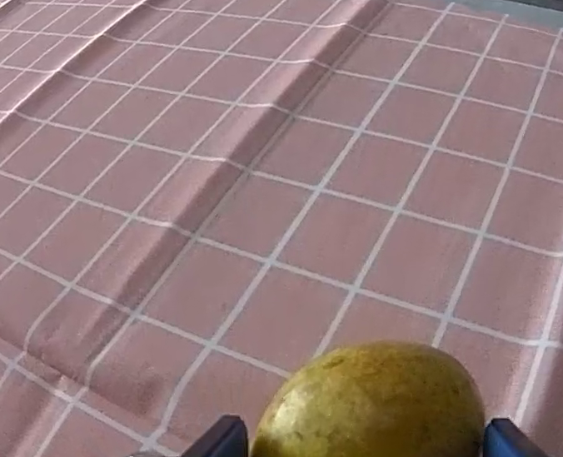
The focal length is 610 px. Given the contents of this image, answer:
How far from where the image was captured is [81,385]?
0.237 metres

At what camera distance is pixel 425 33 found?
37.9 centimetres

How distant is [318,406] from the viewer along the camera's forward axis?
0.146m

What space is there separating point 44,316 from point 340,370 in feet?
0.541

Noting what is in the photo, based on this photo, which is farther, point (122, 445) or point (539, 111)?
point (539, 111)

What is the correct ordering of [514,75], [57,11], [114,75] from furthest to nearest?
[57,11], [114,75], [514,75]

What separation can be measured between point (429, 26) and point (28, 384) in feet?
1.036

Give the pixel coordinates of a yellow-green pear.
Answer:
(367, 452)

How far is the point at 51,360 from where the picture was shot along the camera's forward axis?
24.7 cm

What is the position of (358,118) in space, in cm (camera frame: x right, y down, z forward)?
(4.0, -5.8, 32.6)

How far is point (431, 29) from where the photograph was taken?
0.382 m

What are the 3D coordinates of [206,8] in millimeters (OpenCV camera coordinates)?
(-59, -164, 447)

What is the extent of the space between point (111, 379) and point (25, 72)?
0.293 meters

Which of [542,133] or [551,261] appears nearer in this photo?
[551,261]

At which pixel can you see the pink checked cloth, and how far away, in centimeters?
(376, 186), 28.8 centimeters

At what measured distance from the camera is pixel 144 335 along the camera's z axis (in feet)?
0.813

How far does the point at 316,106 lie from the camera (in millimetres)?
338

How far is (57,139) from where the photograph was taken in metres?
0.360

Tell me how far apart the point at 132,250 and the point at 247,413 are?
0.103 m
